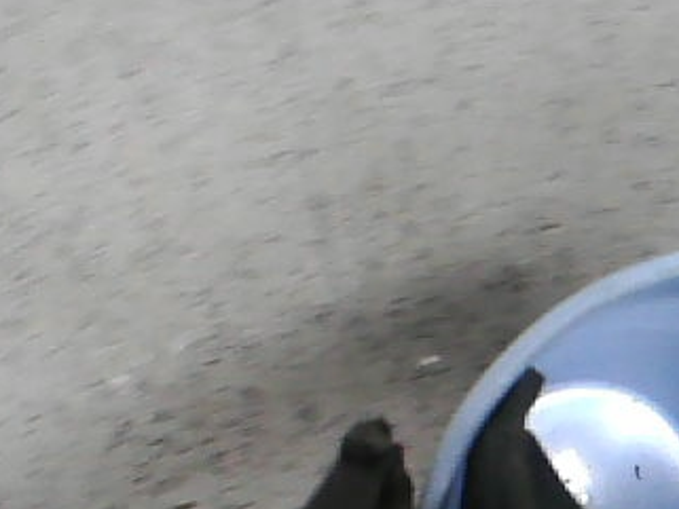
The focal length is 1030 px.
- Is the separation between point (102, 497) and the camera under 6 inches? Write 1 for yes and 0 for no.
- 0
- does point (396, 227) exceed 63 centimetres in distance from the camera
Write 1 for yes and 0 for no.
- 0
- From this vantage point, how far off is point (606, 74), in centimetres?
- 27.9 centimetres
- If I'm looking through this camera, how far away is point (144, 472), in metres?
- 0.265 metres
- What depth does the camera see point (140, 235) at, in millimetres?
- 281 millimetres
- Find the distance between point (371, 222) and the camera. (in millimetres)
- 275 millimetres
